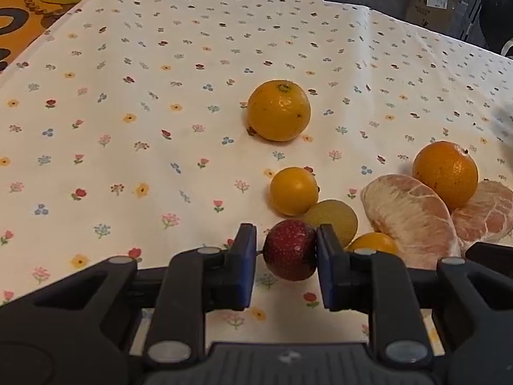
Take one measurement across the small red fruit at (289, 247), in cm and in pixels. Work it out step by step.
Actual size: about 2.2 cm
Opposite edges: (289, 219), (289, 279)
Size in pixels = 279 - 219 = 60 px
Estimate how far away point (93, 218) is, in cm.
17.4
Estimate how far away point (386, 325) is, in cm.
6.8
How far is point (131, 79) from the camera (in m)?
0.245
